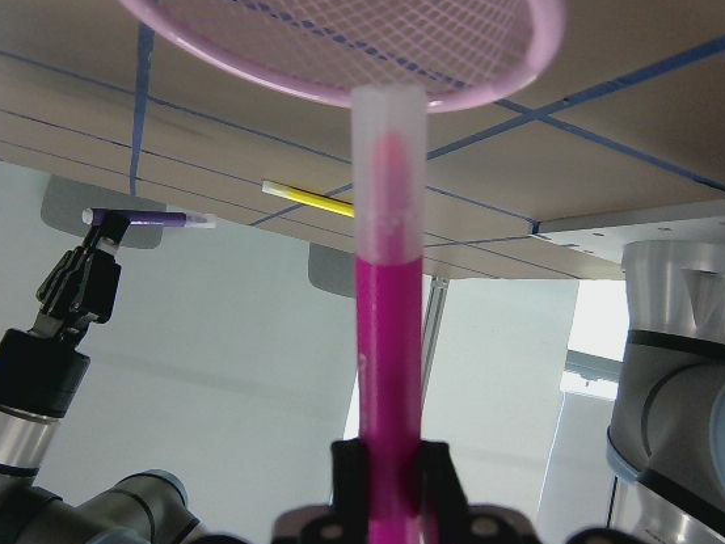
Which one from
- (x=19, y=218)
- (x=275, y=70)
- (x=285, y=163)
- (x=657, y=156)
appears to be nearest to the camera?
(x=275, y=70)

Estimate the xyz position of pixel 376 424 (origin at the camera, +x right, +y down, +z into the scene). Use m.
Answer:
(0.003, 0.036, 0.145)

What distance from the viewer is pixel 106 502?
53.9 centimetres

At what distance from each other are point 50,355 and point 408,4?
483mm

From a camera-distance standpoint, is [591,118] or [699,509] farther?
[699,509]

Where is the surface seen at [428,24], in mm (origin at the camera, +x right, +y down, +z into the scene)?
(16, -62, 153)

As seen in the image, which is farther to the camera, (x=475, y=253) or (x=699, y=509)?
(x=475, y=253)

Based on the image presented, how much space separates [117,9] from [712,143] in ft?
1.217

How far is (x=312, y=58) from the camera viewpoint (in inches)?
6.30

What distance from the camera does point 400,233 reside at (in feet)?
0.433

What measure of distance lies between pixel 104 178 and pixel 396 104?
1.052 metres

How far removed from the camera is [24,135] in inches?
32.28

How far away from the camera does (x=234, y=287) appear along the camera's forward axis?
2.436 metres

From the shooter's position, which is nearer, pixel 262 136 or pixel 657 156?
pixel 657 156

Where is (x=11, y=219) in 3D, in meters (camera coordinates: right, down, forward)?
(-1.297, -0.194, 2.212)

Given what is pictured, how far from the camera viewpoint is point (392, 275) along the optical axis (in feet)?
0.442

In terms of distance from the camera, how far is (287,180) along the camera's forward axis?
745 mm

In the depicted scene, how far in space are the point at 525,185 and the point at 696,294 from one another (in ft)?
0.604

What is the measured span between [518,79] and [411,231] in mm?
38

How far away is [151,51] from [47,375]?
0.290 metres

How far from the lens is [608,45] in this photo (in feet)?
0.952

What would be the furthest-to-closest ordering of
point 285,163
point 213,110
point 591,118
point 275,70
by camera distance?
point 285,163, point 213,110, point 591,118, point 275,70

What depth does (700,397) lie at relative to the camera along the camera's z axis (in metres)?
0.489
